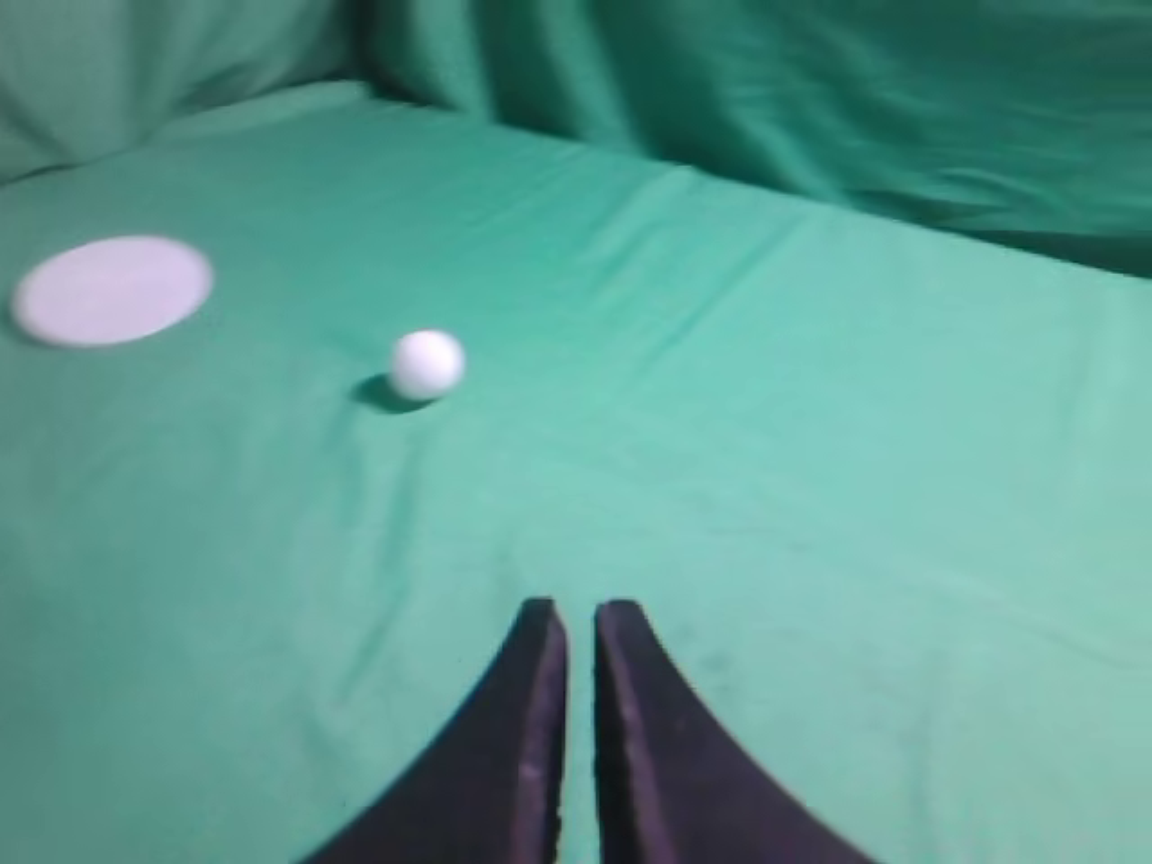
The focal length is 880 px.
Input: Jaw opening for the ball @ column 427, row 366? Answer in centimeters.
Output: around 4.3 cm
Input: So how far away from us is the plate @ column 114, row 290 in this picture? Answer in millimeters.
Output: around 617 mm
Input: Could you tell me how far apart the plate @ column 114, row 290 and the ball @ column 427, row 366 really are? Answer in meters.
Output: around 0.270 m
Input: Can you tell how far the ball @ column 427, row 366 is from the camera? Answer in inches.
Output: around 19.7 in
